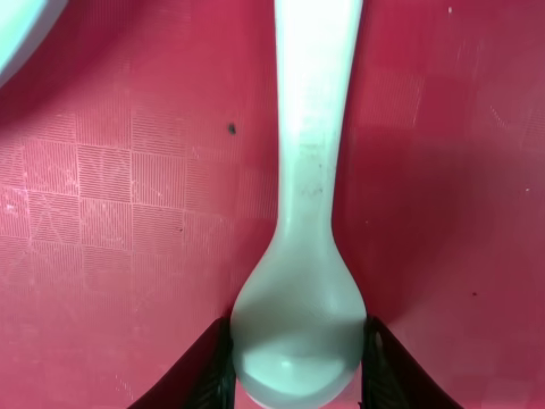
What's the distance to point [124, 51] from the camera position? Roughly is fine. 8 cm
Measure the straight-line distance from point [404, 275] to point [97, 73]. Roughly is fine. 8 cm
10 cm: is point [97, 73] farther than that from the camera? no
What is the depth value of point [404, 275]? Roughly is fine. 9 cm
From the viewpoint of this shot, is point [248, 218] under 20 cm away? yes
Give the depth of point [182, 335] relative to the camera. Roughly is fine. 10 cm
